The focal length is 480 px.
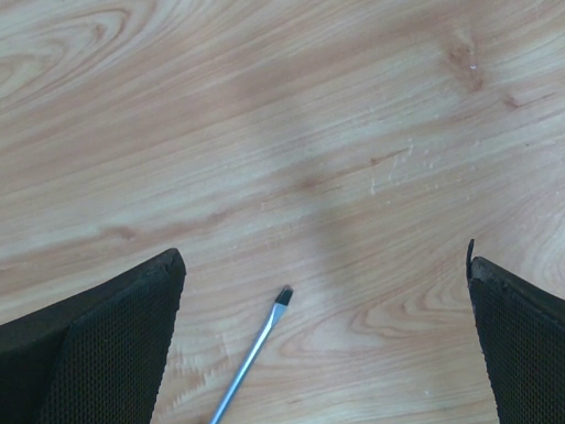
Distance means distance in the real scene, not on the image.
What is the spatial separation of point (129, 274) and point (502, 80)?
0.204m

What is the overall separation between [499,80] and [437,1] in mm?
52

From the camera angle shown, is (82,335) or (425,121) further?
(425,121)

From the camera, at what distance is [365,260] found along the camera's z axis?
257 mm

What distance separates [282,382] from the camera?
27.4 cm

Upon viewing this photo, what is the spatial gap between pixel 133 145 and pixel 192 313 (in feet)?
0.332

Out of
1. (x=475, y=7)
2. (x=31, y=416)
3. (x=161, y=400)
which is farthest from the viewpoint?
(x=161, y=400)

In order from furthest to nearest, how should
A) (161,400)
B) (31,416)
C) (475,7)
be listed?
(161,400), (475,7), (31,416)

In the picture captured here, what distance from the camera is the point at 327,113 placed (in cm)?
25.3

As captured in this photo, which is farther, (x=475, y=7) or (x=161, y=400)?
(x=161, y=400)

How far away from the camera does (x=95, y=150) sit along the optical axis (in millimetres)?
283

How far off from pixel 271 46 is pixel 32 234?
180mm

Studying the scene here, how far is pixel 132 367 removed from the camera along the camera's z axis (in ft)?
0.378

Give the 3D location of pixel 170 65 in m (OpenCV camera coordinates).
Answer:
(-0.062, -0.081, 0.268)

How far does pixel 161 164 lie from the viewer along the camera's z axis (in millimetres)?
275

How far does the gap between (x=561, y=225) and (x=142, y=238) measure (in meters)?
0.230

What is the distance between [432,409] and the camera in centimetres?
25.8

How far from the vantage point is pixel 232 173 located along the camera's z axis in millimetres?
268

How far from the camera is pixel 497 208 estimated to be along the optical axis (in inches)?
9.46

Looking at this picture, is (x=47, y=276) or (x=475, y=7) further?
(x=47, y=276)

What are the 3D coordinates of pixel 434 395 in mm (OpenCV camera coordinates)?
(84, 102, 257)

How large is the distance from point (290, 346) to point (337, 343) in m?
0.027

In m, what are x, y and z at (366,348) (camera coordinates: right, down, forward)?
(0.047, 0.076, 0.262)
